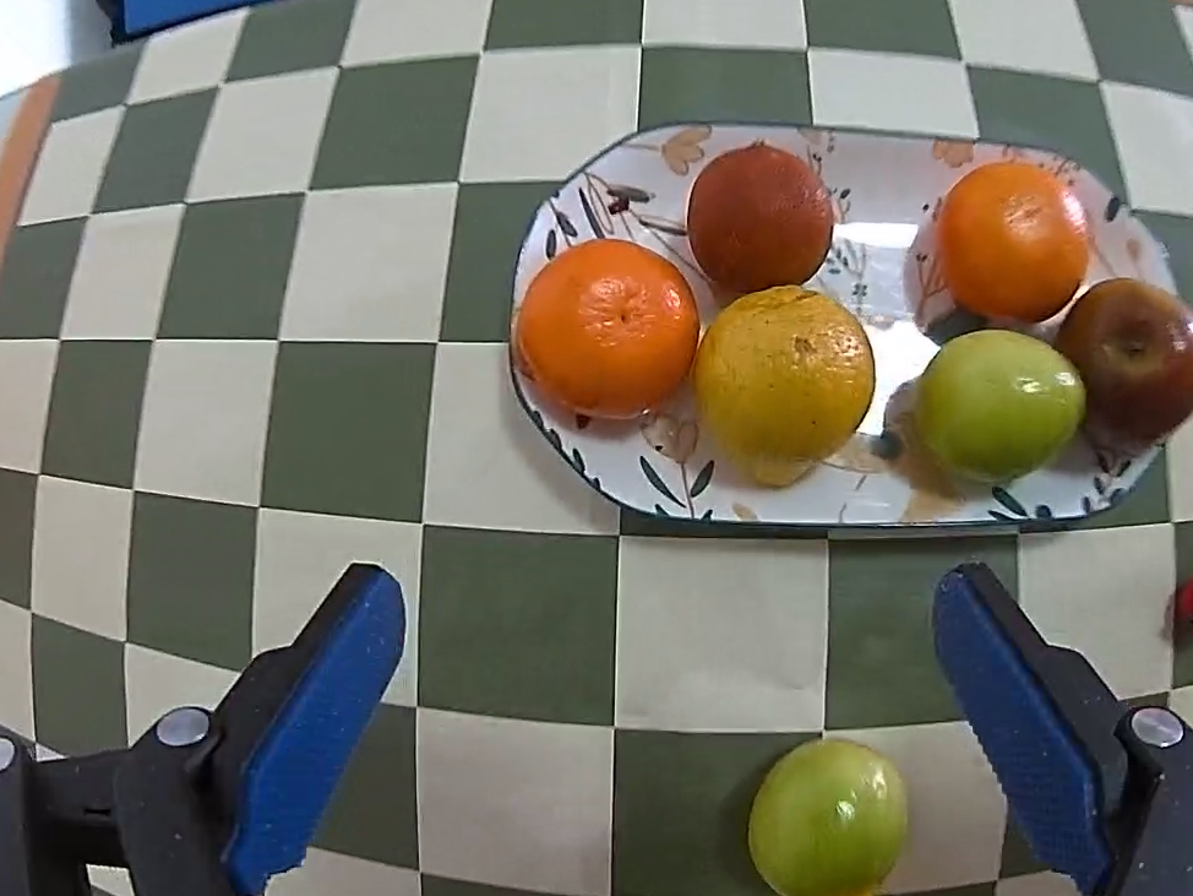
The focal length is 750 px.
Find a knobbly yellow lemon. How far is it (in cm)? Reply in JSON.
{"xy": [784, 373], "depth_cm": 23.0}
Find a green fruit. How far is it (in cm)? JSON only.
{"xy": [826, 826], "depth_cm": 20.7}
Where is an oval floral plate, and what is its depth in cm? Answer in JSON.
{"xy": [887, 179], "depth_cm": 30.0}
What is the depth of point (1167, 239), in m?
0.306
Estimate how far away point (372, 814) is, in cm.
25.5
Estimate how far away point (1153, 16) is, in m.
0.343
